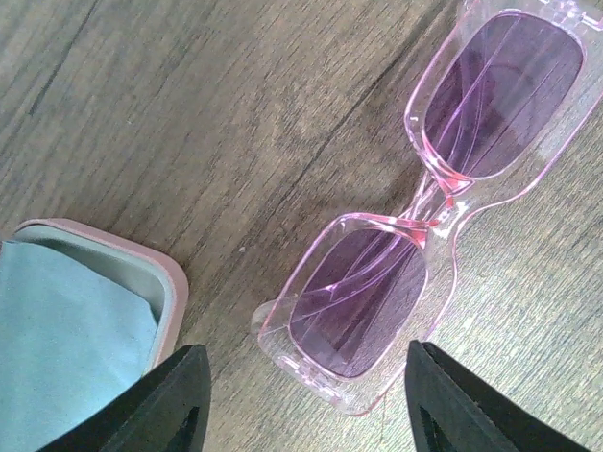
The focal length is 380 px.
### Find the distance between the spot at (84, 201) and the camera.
15.1 centimetres

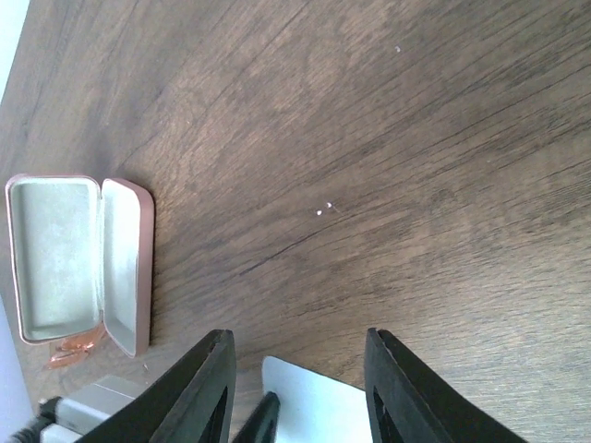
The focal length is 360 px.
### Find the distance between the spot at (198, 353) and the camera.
7.8 centimetres

